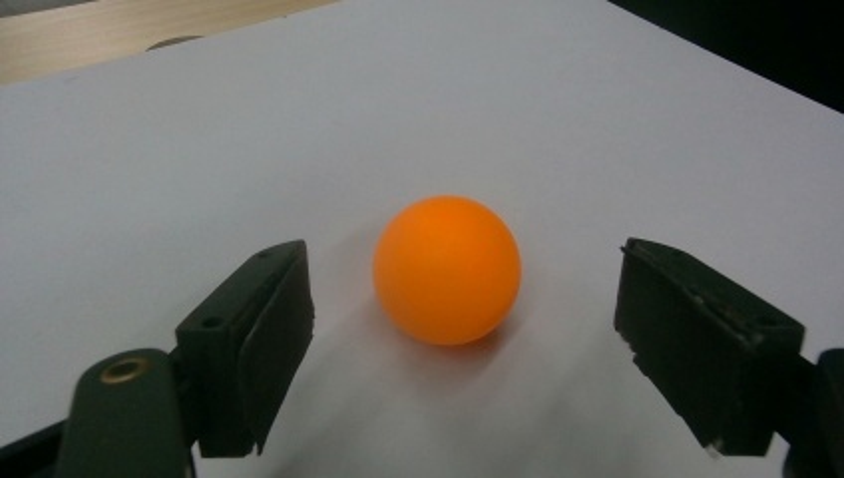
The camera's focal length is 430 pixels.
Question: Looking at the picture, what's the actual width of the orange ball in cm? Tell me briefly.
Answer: 3.8 centimetres or so.

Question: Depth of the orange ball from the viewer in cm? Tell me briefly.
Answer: The camera is 10.2 centimetres from the orange ball.

